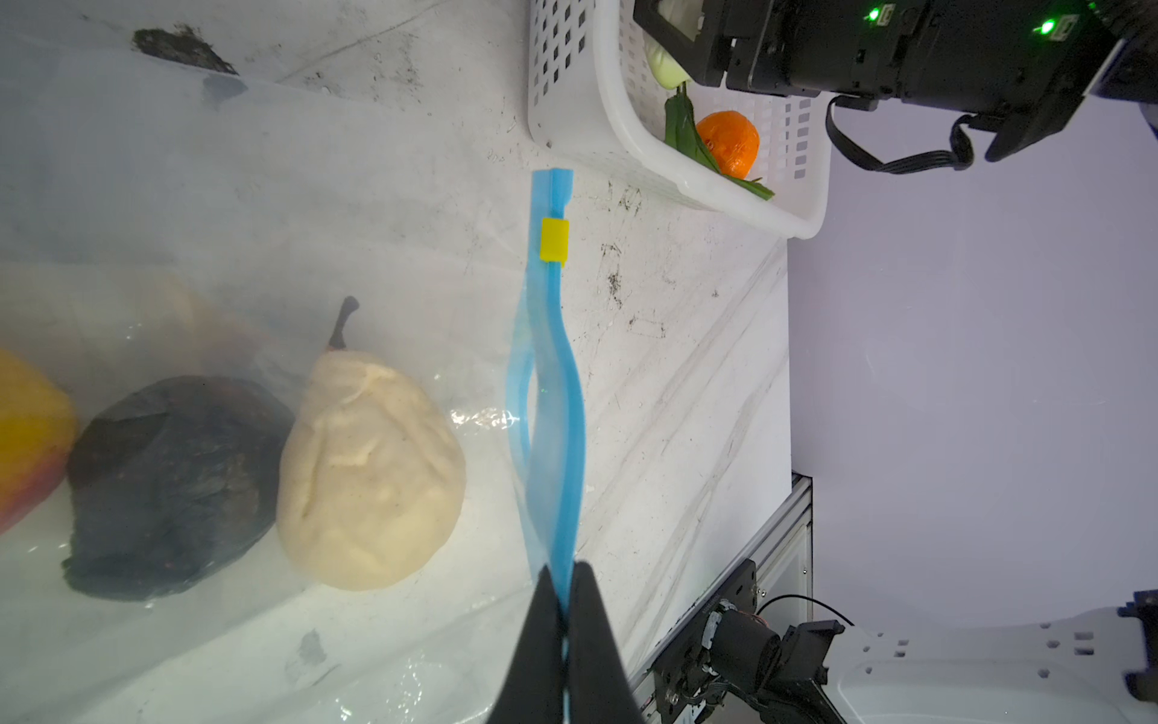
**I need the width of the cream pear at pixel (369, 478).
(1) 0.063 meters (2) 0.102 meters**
1

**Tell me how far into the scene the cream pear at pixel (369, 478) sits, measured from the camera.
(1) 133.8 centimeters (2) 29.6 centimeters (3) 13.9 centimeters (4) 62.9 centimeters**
3

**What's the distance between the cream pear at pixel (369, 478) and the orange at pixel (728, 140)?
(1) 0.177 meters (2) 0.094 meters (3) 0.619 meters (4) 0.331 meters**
4

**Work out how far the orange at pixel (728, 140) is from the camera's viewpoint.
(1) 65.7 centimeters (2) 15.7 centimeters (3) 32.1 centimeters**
3

